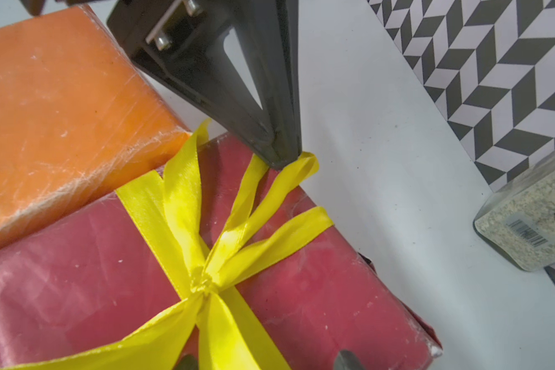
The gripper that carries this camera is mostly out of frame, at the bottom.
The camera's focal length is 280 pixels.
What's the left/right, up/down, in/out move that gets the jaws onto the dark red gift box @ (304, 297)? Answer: The fingertips need to go 25 millimetres to the right, 8 millimetres up and 23 millimetres forward.
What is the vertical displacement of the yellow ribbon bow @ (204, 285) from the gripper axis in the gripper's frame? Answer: I'd say 16 millimetres up.
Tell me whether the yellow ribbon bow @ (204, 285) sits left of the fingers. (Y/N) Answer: Y
